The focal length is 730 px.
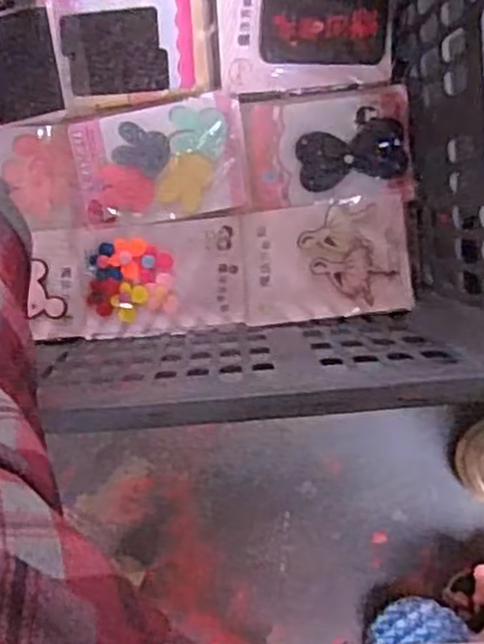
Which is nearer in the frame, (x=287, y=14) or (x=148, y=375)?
(x=148, y=375)

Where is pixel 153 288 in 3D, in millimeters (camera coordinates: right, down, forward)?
(-77, -29, 627)

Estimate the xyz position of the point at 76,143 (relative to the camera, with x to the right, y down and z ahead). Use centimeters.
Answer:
(-14.2, -15.4, 61.2)

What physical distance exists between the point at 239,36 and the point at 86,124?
14.6 cm

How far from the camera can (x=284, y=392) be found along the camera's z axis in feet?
1.432

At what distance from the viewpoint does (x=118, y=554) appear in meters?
0.721

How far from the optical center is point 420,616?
28.19 inches

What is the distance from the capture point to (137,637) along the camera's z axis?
0.720 feet

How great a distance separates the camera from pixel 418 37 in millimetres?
580

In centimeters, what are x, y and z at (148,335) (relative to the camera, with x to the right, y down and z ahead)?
(-8.2, 1.1, 63.4)

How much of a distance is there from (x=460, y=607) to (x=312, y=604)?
135 mm

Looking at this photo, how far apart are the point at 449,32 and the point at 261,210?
195 mm

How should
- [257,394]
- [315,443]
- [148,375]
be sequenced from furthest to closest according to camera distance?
1. [315,443]
2. [148,375]
3. [257,394]

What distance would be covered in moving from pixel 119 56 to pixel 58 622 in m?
0.501

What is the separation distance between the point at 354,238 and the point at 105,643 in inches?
18.41

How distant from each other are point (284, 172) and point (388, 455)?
0.287 m

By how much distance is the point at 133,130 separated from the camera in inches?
23.98

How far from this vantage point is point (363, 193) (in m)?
0.627

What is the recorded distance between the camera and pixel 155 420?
0.427 m

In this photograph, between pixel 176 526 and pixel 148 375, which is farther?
pixel 176 526

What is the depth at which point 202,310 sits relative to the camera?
63.0cm

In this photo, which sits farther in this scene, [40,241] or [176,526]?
[176,526]

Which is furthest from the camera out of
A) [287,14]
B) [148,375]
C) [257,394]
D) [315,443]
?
[315,443]
